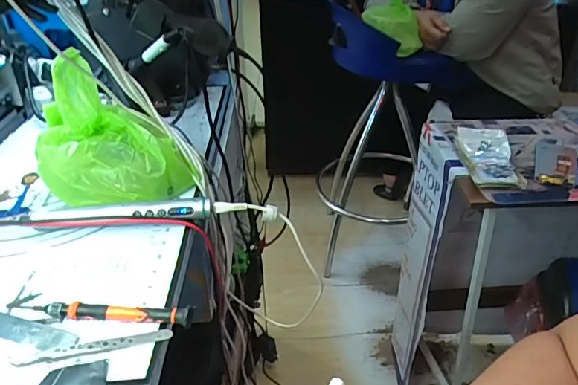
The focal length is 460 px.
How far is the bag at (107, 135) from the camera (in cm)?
50.1
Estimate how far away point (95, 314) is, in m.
0.37
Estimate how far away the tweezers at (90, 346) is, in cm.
35.3
